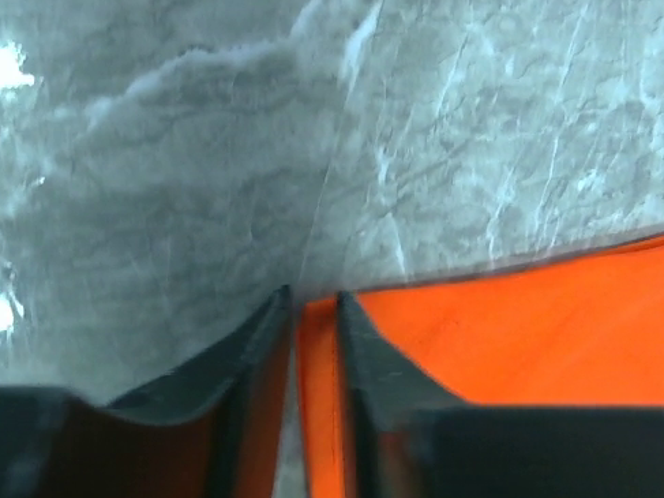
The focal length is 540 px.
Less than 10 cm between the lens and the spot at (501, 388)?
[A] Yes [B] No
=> B
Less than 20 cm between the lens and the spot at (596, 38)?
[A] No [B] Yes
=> B
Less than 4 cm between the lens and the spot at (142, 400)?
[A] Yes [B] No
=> B
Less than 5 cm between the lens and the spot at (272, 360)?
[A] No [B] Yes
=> A
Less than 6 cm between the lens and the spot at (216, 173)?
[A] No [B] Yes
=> A
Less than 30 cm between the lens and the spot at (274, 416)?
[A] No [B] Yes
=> B
